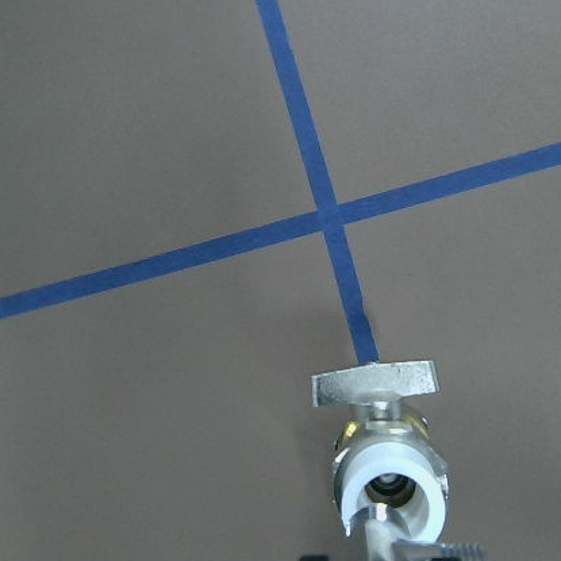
What would a ruler say the flat pale tab handle is, lengthwise?
Answer:
4.8 cm
Looking at the flat pale tab handle, how wide is it?
Answer:
1.2 cm
i need the depth for the PPR valve
Answer:
20.0 cm
How far does the camera sit from the flat pale tab handle?
Answer:
23.8 cm
